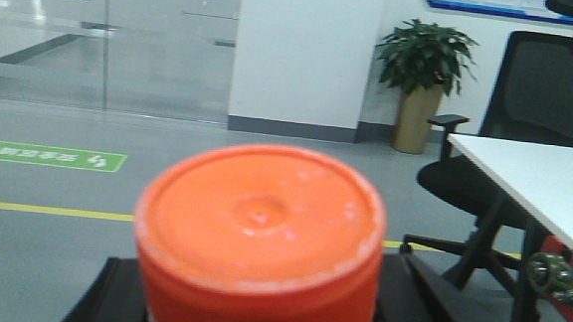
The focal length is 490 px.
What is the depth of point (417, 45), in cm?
325.0
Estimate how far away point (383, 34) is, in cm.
353.1
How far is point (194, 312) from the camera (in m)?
0.077
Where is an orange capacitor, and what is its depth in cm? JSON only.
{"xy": [260, 221], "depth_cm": 8.7}
